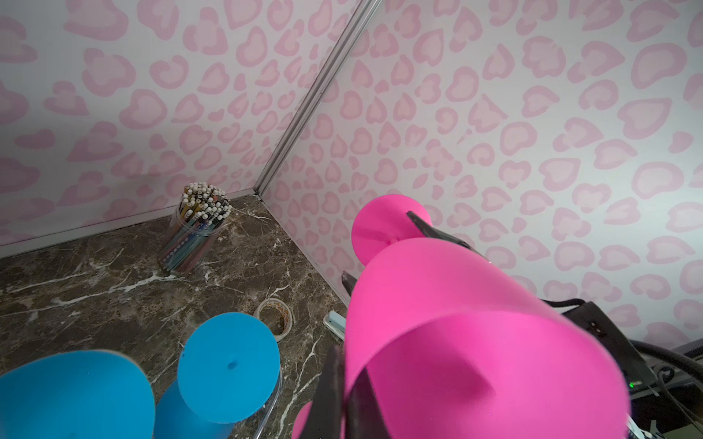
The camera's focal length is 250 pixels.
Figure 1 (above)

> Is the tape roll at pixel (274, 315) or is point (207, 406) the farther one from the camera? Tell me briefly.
The tape roll at pixel (274, 315) is the farther one.
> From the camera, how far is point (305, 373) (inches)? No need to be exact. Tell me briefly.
I'd say 22in.
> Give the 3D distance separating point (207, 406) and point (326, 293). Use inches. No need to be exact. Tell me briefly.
My estimate is 24in.
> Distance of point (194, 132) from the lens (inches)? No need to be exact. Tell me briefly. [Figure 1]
21in.
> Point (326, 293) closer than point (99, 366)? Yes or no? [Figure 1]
no
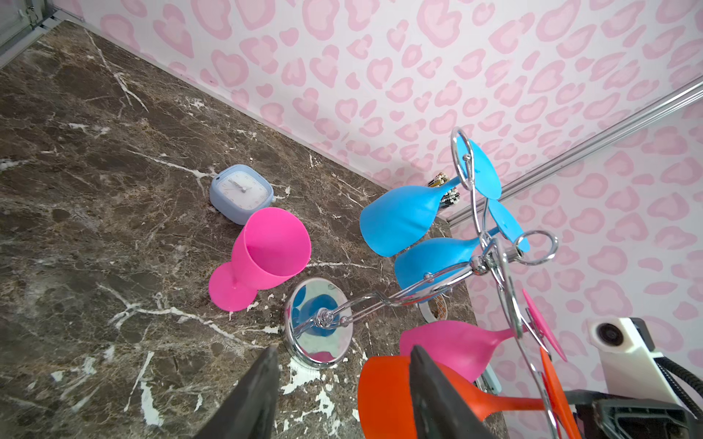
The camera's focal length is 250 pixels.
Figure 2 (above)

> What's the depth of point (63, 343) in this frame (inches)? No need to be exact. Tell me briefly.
10in from the camera.
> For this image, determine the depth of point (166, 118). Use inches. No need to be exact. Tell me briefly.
Maybe 18in.
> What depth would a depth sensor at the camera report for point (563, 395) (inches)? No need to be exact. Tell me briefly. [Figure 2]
Looks like 7in.
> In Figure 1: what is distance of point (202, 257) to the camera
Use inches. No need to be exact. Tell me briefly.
It's 21in away.
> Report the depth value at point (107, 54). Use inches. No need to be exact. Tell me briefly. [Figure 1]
Depth: 13in.
